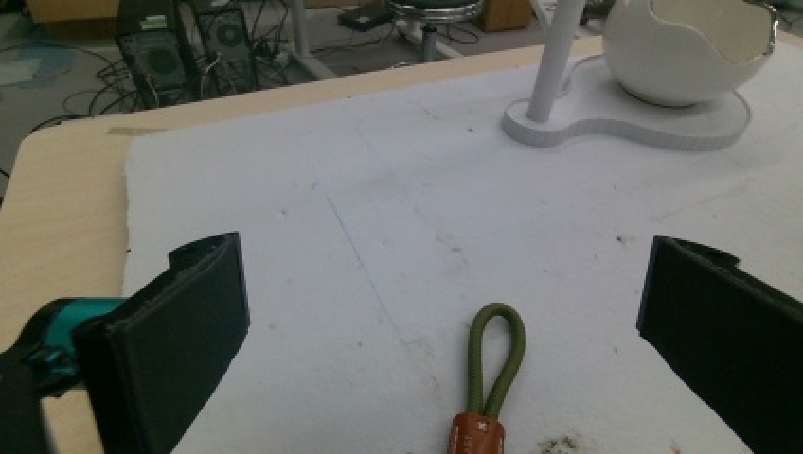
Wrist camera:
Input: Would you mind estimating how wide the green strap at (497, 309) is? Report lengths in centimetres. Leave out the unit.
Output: 3
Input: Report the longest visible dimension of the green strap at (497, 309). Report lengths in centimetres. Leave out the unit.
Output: 6
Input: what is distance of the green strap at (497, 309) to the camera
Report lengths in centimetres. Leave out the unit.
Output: 22
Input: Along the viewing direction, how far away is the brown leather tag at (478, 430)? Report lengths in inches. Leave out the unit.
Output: 7
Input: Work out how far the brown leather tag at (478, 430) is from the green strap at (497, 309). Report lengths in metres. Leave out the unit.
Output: 0.07
